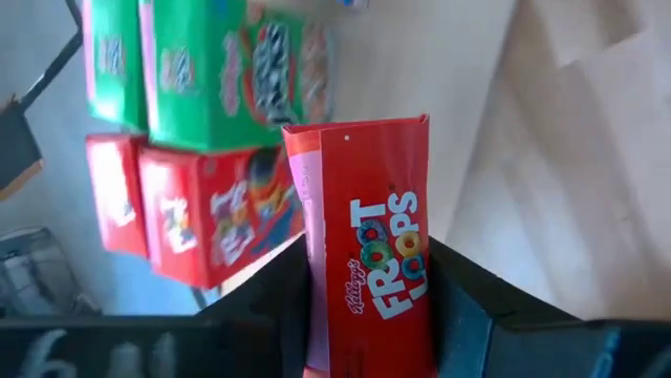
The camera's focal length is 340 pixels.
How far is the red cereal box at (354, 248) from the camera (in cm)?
8.3
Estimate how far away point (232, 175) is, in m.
0.176
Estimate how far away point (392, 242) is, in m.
0.079
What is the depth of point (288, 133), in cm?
8.1
